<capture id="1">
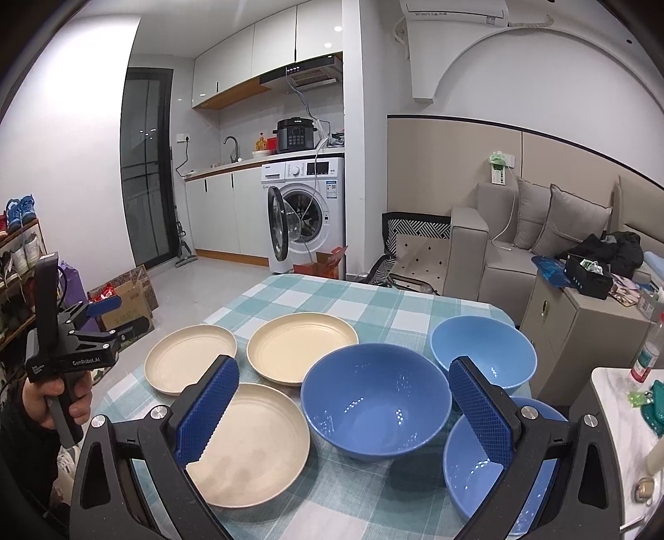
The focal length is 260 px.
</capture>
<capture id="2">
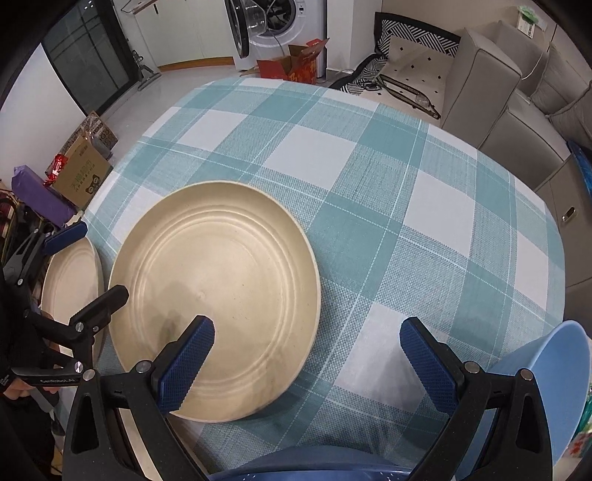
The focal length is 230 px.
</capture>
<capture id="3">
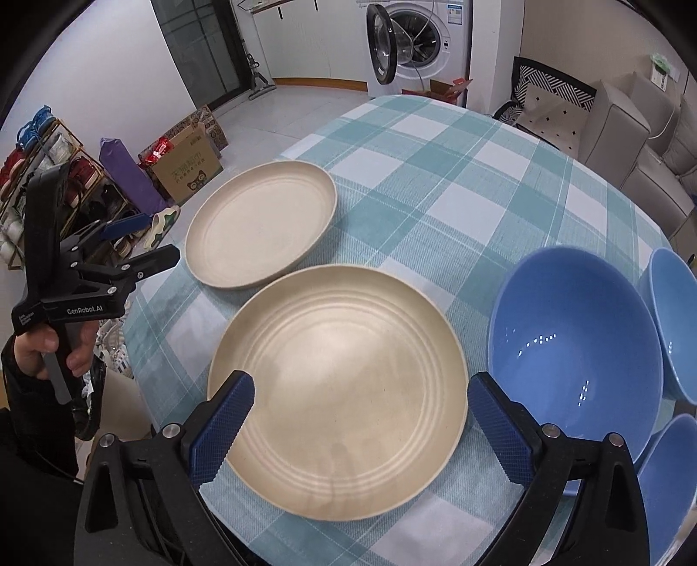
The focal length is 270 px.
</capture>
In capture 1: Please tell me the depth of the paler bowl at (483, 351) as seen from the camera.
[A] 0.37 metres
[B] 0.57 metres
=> A
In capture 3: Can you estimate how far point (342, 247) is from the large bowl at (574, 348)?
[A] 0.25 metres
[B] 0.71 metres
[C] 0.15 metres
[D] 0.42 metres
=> A
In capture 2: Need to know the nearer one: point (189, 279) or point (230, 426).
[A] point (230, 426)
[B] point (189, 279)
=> A
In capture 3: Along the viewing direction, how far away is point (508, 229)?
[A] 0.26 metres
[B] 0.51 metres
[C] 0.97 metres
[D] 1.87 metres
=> A
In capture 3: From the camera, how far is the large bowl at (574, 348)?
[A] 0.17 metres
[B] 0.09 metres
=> A
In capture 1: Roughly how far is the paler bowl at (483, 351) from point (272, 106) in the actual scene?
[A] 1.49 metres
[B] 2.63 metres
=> B
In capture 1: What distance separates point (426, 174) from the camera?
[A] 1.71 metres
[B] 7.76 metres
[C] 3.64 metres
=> A
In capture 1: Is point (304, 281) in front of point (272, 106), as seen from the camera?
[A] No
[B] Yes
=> B
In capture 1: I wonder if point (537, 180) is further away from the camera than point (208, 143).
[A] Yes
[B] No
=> B
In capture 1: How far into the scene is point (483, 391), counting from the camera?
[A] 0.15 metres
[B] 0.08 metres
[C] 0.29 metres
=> B
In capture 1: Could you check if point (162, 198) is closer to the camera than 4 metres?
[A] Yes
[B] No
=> A
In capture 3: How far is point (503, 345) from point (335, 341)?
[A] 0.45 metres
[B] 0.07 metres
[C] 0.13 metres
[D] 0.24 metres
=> C
